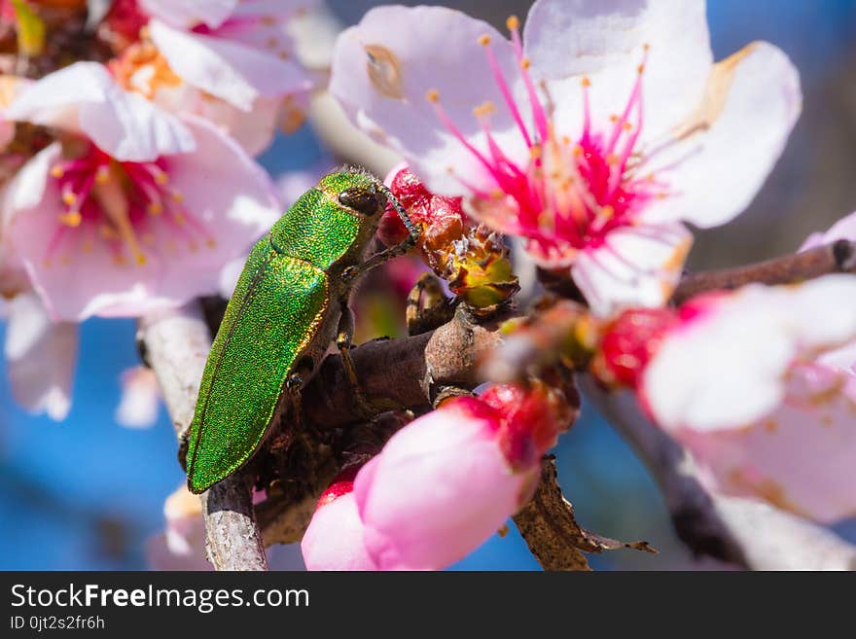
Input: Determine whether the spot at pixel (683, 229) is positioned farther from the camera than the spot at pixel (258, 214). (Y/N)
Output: N
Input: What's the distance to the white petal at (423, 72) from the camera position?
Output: about 0.100 m
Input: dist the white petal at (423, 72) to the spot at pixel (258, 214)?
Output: about 0.038 m
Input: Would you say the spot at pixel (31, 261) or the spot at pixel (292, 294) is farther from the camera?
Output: the spot at pixel (31, 261)
